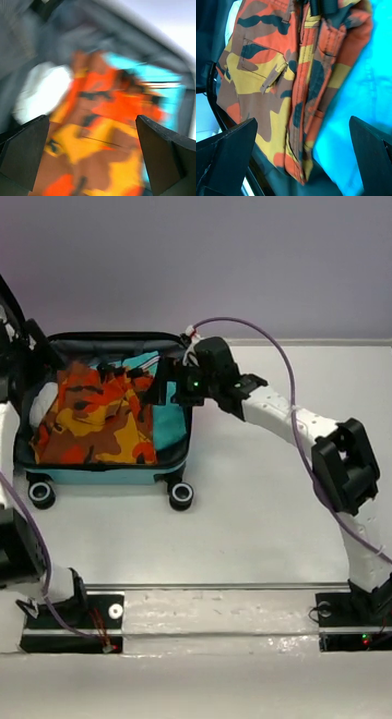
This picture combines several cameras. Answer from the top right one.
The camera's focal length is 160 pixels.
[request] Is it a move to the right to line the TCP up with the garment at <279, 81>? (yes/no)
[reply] no
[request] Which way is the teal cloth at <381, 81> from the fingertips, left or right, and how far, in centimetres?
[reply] For the teal cloth at <381, 81>: 7.7 centimetres to the right.
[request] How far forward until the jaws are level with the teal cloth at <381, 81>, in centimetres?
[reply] Roughly 3.3 centimetres.
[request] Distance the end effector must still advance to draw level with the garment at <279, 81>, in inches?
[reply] Close to 3.2 inches.
